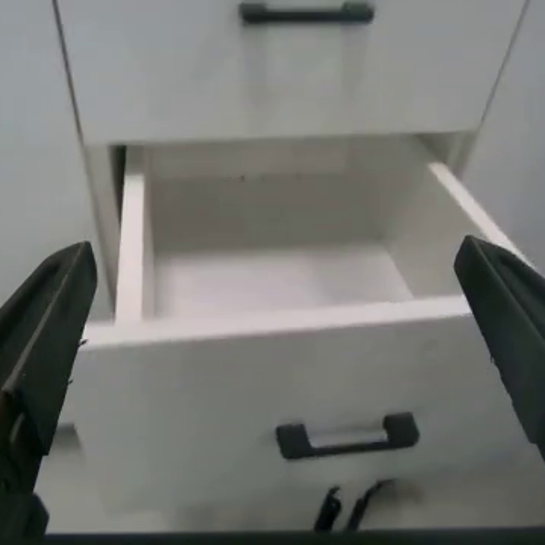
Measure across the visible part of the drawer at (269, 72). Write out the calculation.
True size ≈ 38.6 cm
Endpoints: (71, 72), (497, 72)
Size in pixels = 497 - 71 = 426 px
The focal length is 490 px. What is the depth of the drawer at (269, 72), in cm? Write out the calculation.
Distance = focal length · true size / size in pixels = 490 · 38.6 / 426 = 44.4 cm
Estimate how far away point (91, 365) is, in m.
0.267
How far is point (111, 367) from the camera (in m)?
0.271
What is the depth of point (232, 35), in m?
0.397
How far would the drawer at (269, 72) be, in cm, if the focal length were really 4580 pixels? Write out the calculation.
Distance = focal length · true size / size in pixels = 4580 · 38.6 / 426 = 415.0 cm
